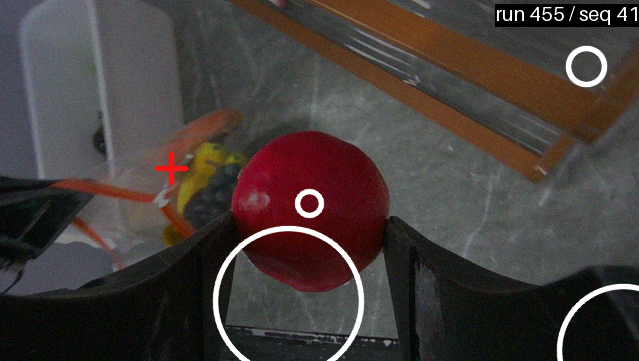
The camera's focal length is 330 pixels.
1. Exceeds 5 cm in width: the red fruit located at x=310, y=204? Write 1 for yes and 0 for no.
1
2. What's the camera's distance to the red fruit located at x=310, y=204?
Its depth is about 12 cm.
